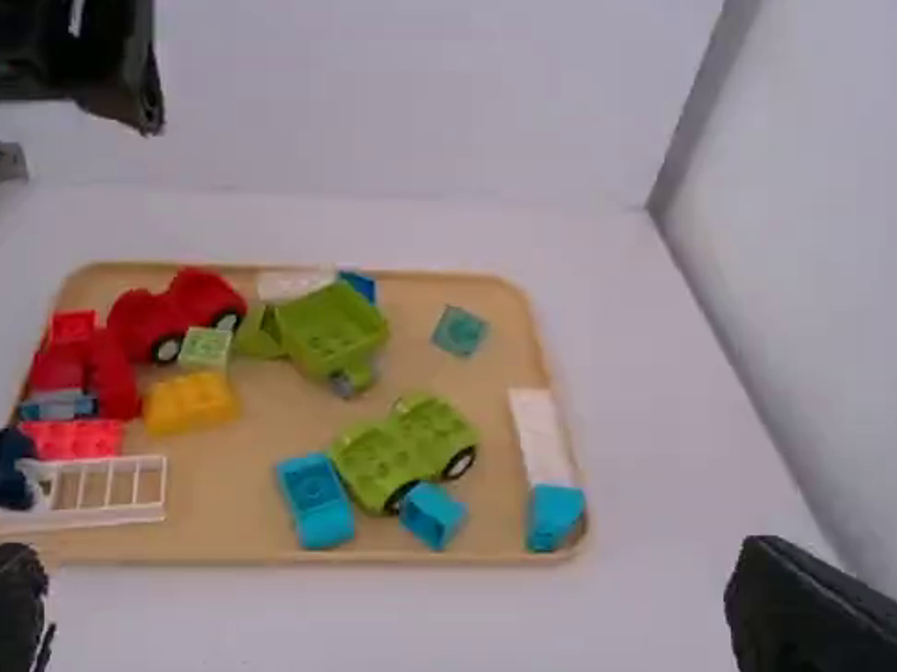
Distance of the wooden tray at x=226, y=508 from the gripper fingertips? ~15.0 inches
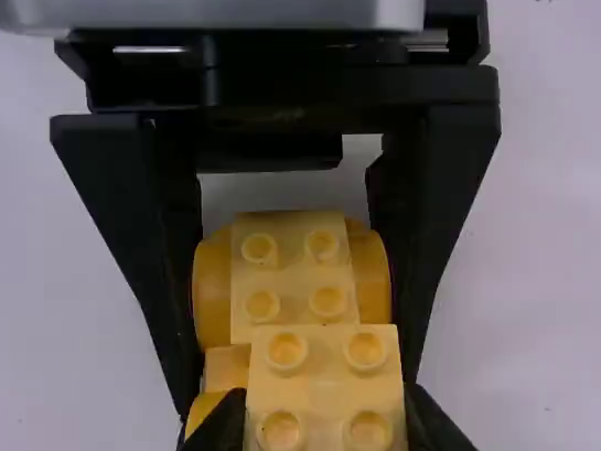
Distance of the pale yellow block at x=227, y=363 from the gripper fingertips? ~1.2 inches
